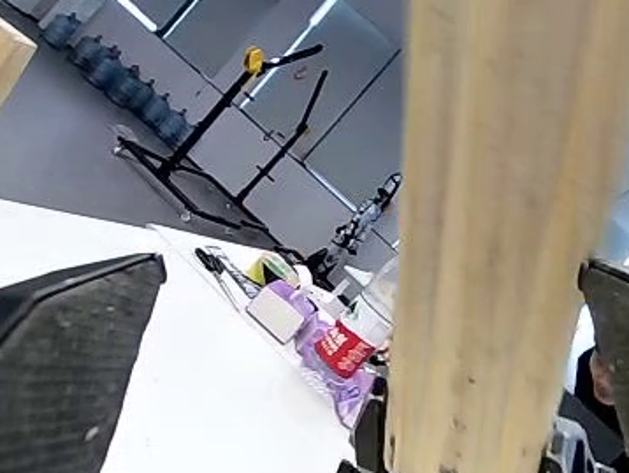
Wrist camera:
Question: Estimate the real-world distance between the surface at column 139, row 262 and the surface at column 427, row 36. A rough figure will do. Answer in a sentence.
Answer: The distance is about 6 cm.

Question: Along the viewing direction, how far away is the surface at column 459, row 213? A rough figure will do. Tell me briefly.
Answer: 10 cm from the camera.

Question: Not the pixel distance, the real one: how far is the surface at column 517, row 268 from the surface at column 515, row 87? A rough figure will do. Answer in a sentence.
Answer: That's roughly 3 cm.

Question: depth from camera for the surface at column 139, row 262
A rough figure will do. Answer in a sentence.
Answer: The camera is 10 cm from the surface at column 139, row 262.

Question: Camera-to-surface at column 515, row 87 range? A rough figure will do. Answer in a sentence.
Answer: I'd estimate 8 cm.

